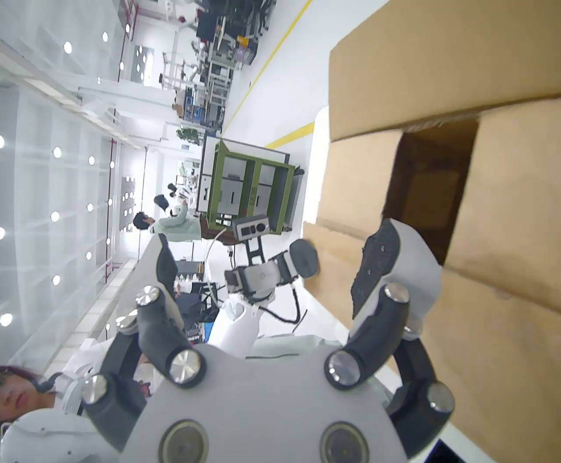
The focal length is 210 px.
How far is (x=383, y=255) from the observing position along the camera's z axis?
0.084m

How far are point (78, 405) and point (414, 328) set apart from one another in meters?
0.825

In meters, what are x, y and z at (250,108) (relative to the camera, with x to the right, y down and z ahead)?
(-0.382, -2.050, 3.667)

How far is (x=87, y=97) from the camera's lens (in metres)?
4.918

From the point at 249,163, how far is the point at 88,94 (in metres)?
6.009

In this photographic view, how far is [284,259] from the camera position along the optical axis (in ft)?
1.083

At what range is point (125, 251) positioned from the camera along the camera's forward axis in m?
6.439

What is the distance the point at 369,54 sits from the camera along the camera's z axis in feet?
0.707

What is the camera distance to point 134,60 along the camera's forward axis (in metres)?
5.621

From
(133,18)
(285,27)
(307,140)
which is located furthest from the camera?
(133,18)

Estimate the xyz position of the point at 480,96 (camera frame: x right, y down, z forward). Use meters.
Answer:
(0.150, -0.091, 0.132)

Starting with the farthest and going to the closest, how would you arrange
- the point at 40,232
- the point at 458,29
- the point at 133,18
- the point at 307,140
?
the point at 133,18, the point at 40,232, the point at 307,140, the point at 458,29

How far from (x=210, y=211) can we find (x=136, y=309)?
5.811 feet

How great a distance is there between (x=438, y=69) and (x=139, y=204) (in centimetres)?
772.3

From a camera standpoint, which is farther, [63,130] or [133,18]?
[133,18]

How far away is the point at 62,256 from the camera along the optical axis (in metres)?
4.576

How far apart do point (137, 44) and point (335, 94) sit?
8.121m

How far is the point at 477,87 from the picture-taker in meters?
0.133

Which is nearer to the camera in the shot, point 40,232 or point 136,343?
point 136,343

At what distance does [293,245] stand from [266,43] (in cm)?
401.9

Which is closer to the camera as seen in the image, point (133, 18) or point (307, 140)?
point (307, 140)

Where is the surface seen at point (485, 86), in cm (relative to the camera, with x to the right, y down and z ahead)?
(15.1, -9.6, 12.8)

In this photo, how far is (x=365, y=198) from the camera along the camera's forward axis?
0.246m
